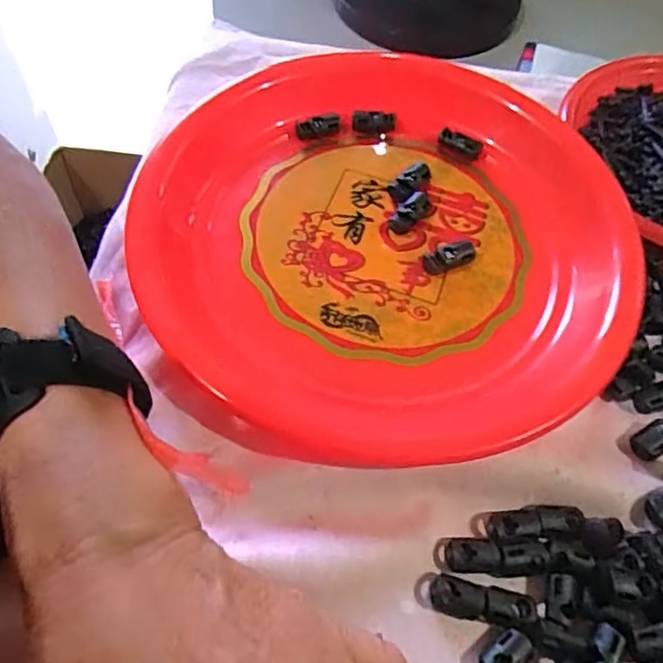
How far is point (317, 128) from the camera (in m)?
0.364
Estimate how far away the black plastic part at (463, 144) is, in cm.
37.0
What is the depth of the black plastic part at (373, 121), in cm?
37.3
